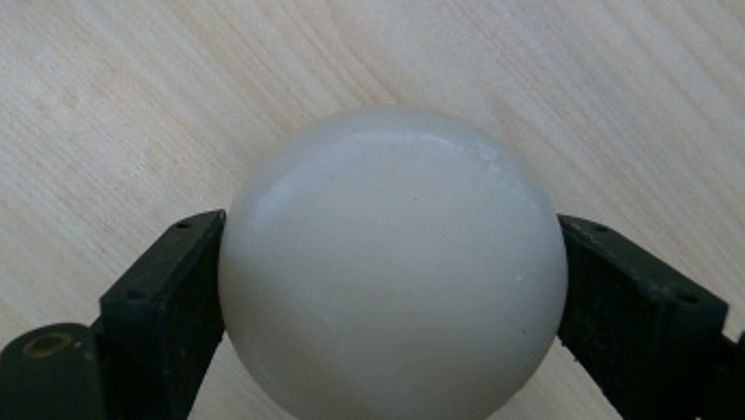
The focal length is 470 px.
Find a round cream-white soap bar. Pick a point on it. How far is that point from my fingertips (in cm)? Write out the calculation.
Where the fingertips would meet: at (380, 248), depth ~ 11.2 cm
Round cream-white soap bar: at (392, 283), depth ~ 7.9 cm
Forward = object depth - fingertip depth = 7.9 - 11.2 = -3.3 cm
Right of the fingertips ~ -0.1 cm
Down from the fingertips ~ 0.3 cm
Total distance = sqrt(forward**2 + right**2 + down**2) = sqrt((-3.3)**2 + (-0.1)**2 + 0.3**2) = 3.3 cm
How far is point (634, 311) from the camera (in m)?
0.073
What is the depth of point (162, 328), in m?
0.066
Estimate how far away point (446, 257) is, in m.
0.078
